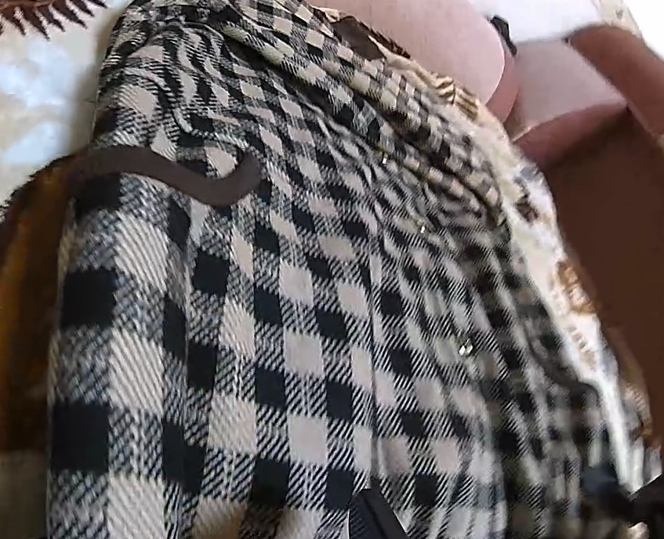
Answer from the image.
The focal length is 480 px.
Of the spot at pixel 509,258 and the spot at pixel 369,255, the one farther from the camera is the spot at pixel 509,258.
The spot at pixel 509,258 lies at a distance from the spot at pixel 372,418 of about 25 centimetres.
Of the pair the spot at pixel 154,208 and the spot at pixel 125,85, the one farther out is the spot at pixel 125,85.
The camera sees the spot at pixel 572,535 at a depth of 26 centimetres.
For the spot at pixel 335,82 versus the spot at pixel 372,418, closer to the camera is the spot at pixel 372,418.
